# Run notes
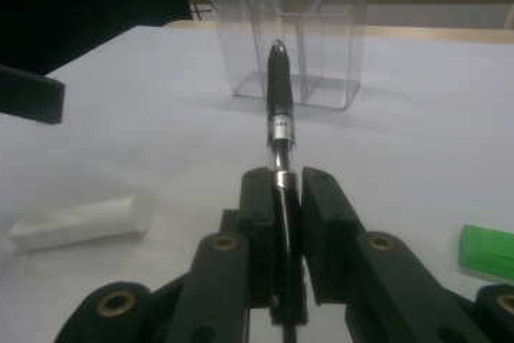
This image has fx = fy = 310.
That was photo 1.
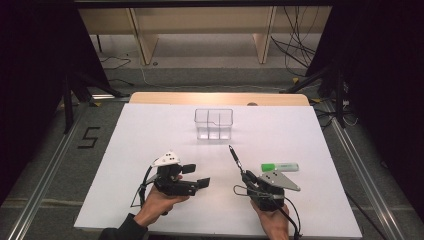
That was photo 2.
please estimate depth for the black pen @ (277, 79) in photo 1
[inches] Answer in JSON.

{"value_in": 5.3}

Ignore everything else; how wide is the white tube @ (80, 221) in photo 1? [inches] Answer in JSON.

{"value_in": 0.9}

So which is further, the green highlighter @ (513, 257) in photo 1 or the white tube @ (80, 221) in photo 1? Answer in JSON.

{"value": "white tube"}

